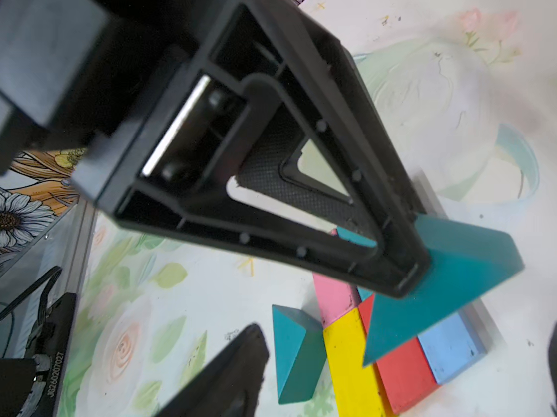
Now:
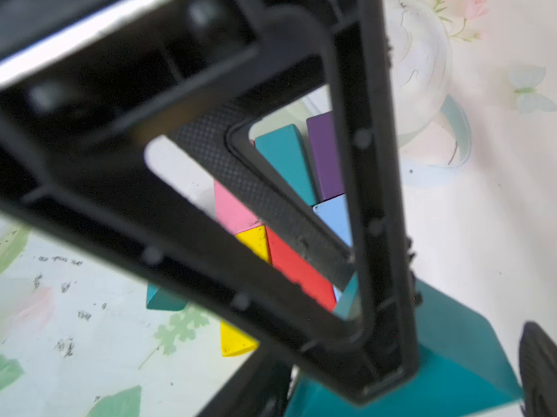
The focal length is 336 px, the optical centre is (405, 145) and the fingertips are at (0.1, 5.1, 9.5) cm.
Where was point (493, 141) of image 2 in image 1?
out of view
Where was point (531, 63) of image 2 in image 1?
out of view
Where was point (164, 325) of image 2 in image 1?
[301, 415]
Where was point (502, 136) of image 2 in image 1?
out of view
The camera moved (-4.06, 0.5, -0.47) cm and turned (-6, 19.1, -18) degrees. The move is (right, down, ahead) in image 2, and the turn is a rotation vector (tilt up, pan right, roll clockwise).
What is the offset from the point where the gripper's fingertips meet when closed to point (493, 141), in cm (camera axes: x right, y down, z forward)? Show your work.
Same point in image 1: out of view, so can't triangulate
Estimated depth ≈ 24.0 cm
Right of the camera = (x - centre x) × depth / focal length = (493 - 405) × 24.0 / 336 = 6.3 cm
Down from the camera = (y - centre y) × depth / focal length = (141 - 145) × 24.0 / 336 = -0.3 cm
From the fingertips = (right, down, depth) - fingertips = (6.3, -0.3, 24.0) - (0.1, 5.1, 9.5) = (6.2, -5.4, 14.5) cm
Between the fingers? no
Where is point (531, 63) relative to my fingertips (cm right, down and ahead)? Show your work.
Same point in image 1: out of view, so can't triangulate
Estimated depth ≈ 26.8 cm
Right of the camera ≈ 10.1 cm
Down from the camera ≈ -6.1 cm
From the fingertips = (right, down, depth) - fingertips = (10.1, -6.1, 26.8) - (0.1, 5.1, 9.5) = (10.0, -11.2, 17.3) cm
Between the fingers? no
